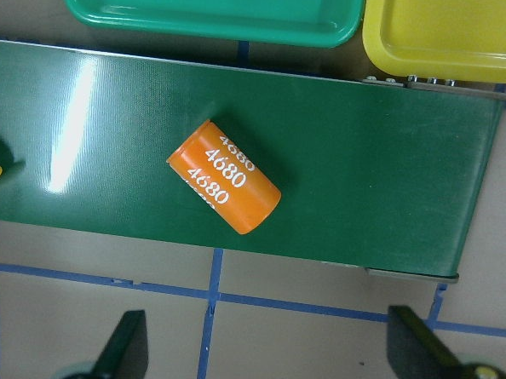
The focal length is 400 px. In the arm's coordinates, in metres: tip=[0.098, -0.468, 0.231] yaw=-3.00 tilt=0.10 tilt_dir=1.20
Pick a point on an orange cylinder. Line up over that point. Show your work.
Orange cylinder: pixel (209, 162)
Going straight down, the gripper lands at: (260, 216)
Gap right in the image ≈ -0.036 m
Gap up in the image ≈ 0.042 m
Image right, in the arm's axes = (cos(yaw), sin(yaw)) = (cos(-3.00), sin(-3.00)) = (-0.990, -0.141)
Image up, in the arm's axes = (-sin(yaw), cos(yaw)) = (0.141, -0.990)
Move = gap right · image right + gap up · image up = -0.036 · (-0.990, -0.141) + 0.042 · (0.141, -0.990) = (0.042, -0.037) m
Goal = tip + move = (0.098, -0.468) + (0.042, -0.037) = (0.140, -0.505) m
Distance to move = √(0.042² + (-0.037)²) = 0.056 m
Lined up before the move (within 0.02 m)? 0.056 ≥ 0.02, so no
